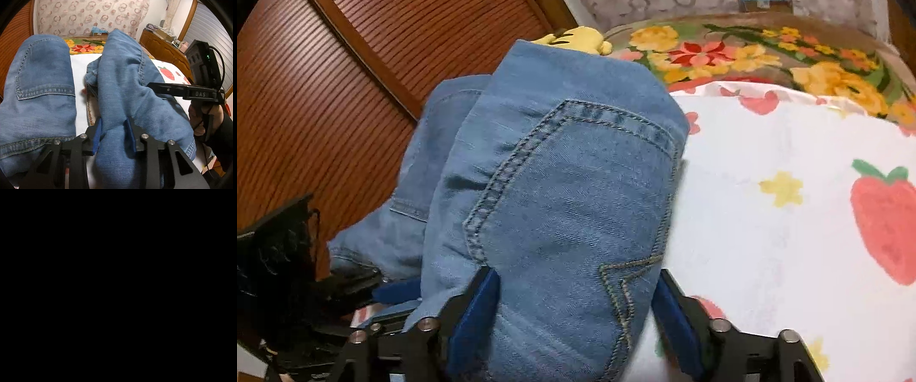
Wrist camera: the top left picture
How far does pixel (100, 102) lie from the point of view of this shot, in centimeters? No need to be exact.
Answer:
12
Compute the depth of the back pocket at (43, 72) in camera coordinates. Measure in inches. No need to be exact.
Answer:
4
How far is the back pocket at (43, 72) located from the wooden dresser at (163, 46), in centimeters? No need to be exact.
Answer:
180
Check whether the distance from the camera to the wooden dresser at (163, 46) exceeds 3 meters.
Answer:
No
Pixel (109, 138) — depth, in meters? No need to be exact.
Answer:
0.10
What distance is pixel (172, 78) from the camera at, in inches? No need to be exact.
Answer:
11
